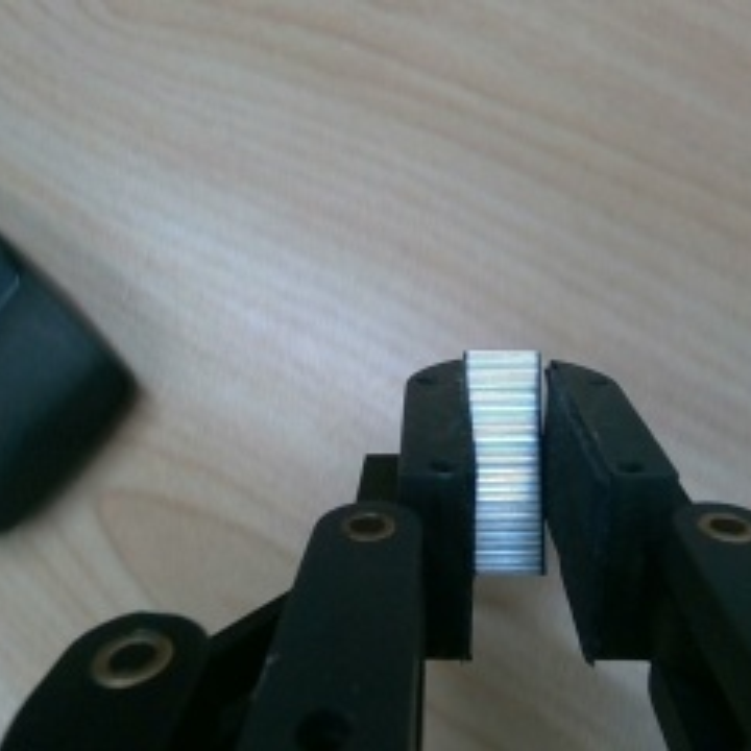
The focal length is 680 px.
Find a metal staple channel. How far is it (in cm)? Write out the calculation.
Pixel: (499, 370)
Endpoints: (503, 351), (507, 573)
Apparent span = √((507 − 503)² + (573 − 351)²) = 222 px
Physical span ≈ 3.4 cm
Depth = focal length × physical span / apparent span = 680 × 3.4 / 222 = 10.4 cm
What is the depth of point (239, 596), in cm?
12.4
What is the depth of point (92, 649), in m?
0.057
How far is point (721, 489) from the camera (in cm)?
12.7
